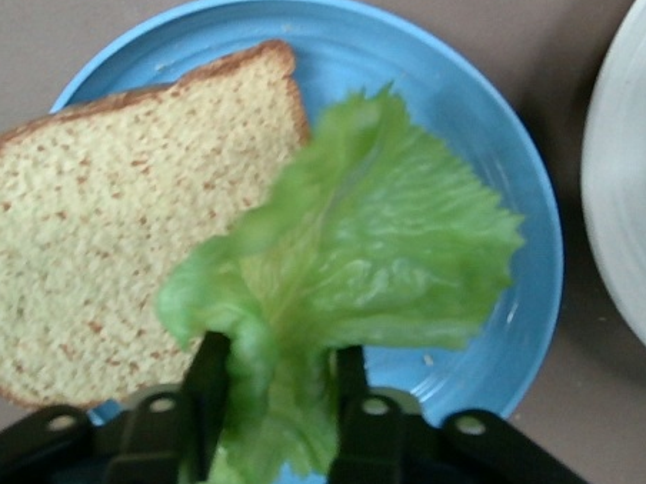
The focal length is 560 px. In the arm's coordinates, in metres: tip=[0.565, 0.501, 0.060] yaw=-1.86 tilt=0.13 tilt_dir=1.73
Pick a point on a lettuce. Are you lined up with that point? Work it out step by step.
Lettuce: pixel (378, 243)
Going straight down, the gripper lands at: (285, 364)
Gap right in the image: about 0.027 m
Gap up in the image: about 0.043 m
Image right, in the arm's axes = (cos(yaw), sin(yaw)) = (cos(-1.86), sin(-1.86)) = (-0.285, -0.958)
Image up, in the arm's axes = (-sin(yaw), cos(yaw)) = (0.958, -0.285)
Move = gap right * image right + gap up * image up = 0.027 * (-0.285, -0.958) + 0.043 * (0.958, -0.285) = (0.033, -0.038) m
Target = tip + move = (0.565, 0.501) + (0.033, -0.038) = (0.598, 0.463) m
Distance to move = sqrt(0.033^2 + (-0.038)^2) = 0.050 m
Lined up (within 0.02 m)? 0.050 >= 0.02, so no
